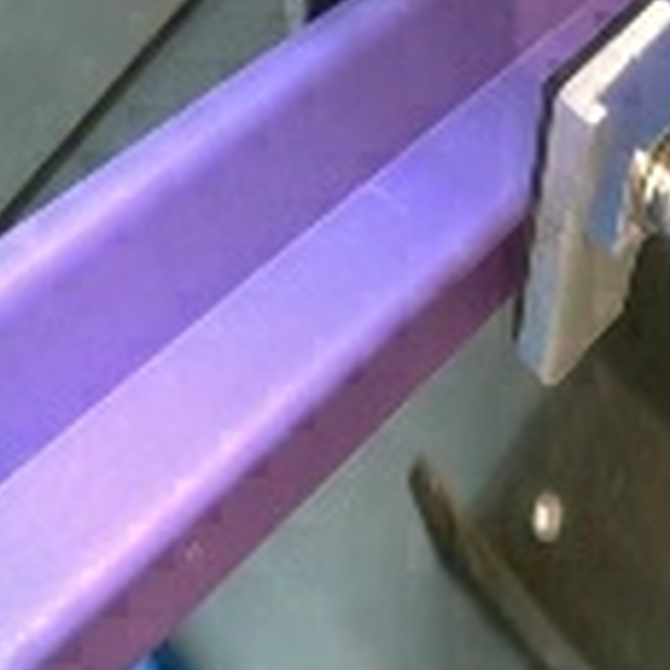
farther-by the surface at (608, 632) vs the surface at (131, 498)	17.2 centimetres.
3D distance between the surface at (509, 667) and the surface at (608, 632)	3.3 centimetres.
the surface at (20, 78) depth estimate	38.1 centimetres.
nearer of the surface at (72, 597) and the surface at (509, 667)	The surface at (72, 597).
the surface at (61, 498) or the surface at (166, 649) farther away	The surface at (166, 649).
